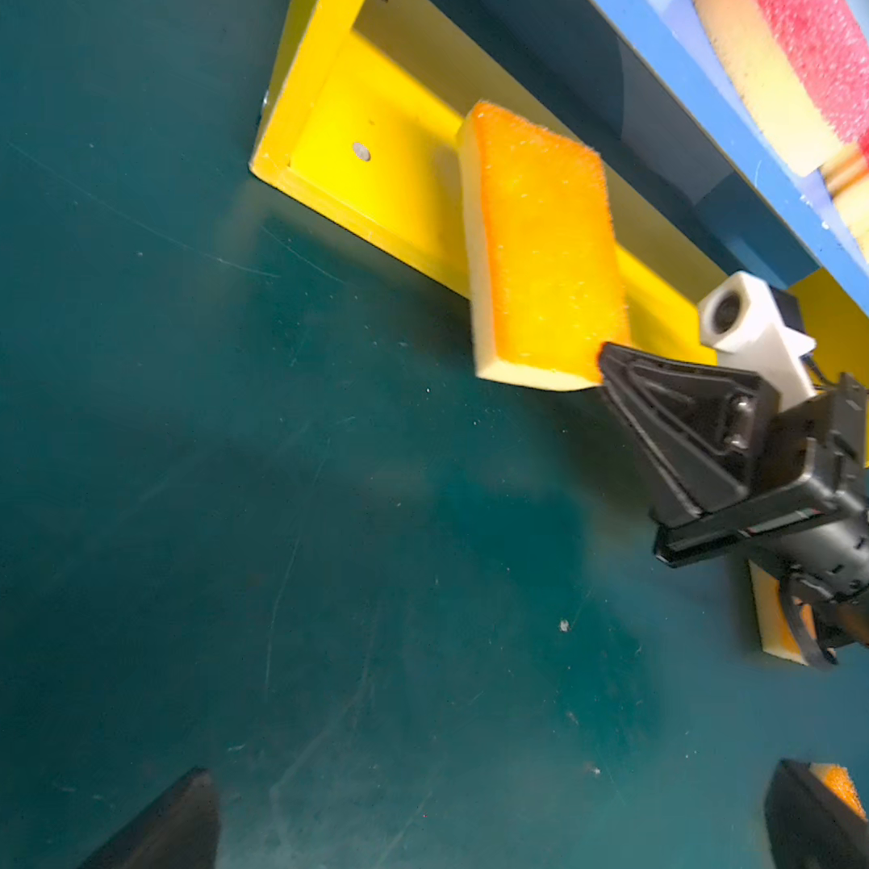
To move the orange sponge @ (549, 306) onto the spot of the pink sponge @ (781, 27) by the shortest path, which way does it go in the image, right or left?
Right
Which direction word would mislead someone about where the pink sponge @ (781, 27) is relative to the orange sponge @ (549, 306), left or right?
Left
